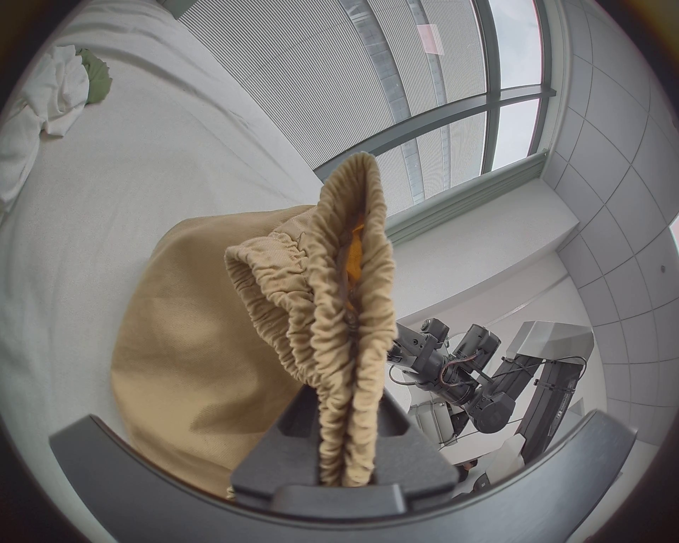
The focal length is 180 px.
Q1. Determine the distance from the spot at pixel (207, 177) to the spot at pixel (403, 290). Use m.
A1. 1.83 metres

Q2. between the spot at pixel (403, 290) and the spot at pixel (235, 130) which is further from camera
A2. the spot at pixel (403, 290)

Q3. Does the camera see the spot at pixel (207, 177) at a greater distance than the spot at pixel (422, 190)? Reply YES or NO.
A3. NO

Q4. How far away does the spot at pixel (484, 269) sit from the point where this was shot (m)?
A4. 1.55 metres

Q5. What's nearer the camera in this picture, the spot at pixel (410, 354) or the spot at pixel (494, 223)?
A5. the spot at pixel (410, 354)

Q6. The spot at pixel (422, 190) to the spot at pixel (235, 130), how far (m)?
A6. 1.62 metres

